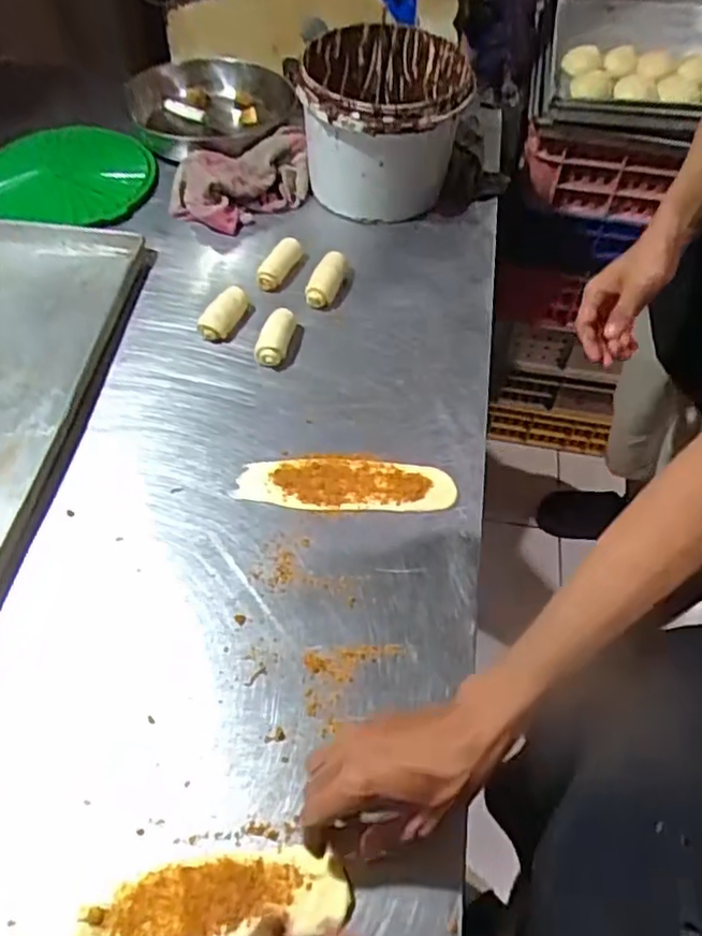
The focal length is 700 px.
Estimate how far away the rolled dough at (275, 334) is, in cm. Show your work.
Endpoints: (285, 308), (265, 367)
Real span ≈ 7.3 cm
Span in pixels = √((285 − 265)² + (367 − 308)²) = 62 px
Distance from the camera = focal length × real span ÷ span in pixels = 700 × 7.3 ÷ 62 = 82.4 cm
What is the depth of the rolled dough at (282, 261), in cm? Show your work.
Endpoints: (297, 240), (260, 288)
Real span ≈ 7.8 cm
Span in pixels = √((297 − 260)² + (288 − 240)²) = 61 px
Distance from the camera = focal length × real span ÷ span in pixels = 700 × 7.8 ÷ 61 = 89.5 cm
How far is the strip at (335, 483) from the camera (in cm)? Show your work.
Endpoints: (236, 482), (457, 486)
Real span ≈ 22.5 cm
Span in pixels = √((457 − 236)² + (486 − 482)²) = 221 px
Distance from the camera = focal length × real span ÷ span in pixels = 700 × 22.5 ÷ 221 = 71.3 cm
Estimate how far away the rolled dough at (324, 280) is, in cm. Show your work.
Endpoints: (340, 252), (312, 308)
Real span ≈ 7.8 cm
Span in pixels = √((340 − 312)² + (308 − 252)²) = 63 px
Distance from the camera = focal length × real span ÷ span in pixels = 700 × 7.8 ÷ 63 = 86.7 cm
